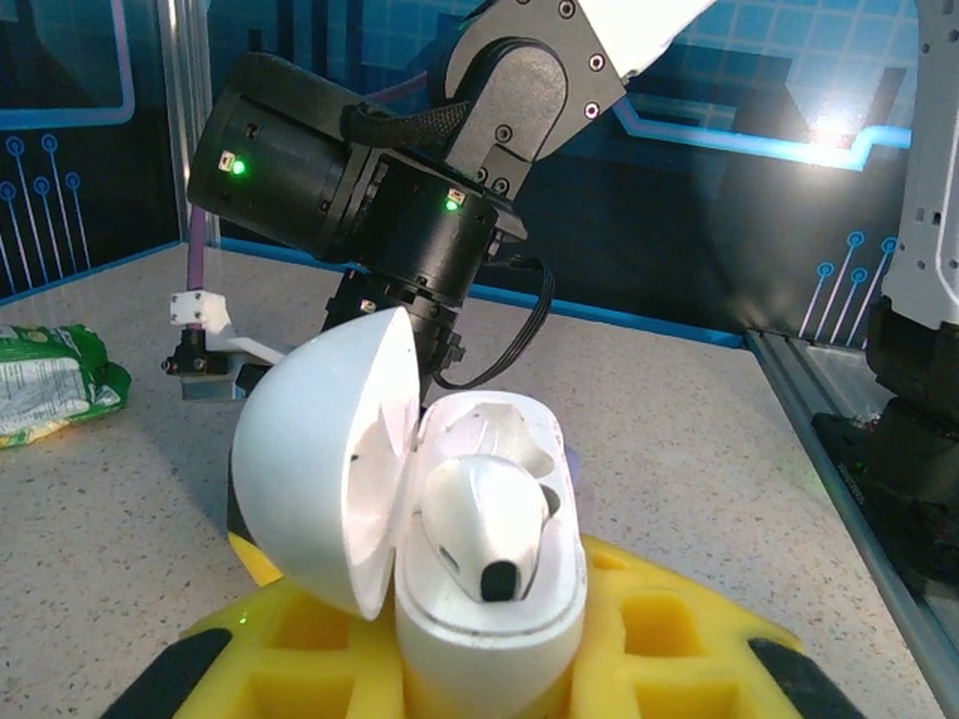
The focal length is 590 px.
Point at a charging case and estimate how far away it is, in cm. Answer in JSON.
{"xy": [337, 453], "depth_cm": 6.0}
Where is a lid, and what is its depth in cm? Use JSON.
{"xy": [327, 423], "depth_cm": 6.2}
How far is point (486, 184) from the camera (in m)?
0.23
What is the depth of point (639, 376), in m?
0.55
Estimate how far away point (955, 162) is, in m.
0.30
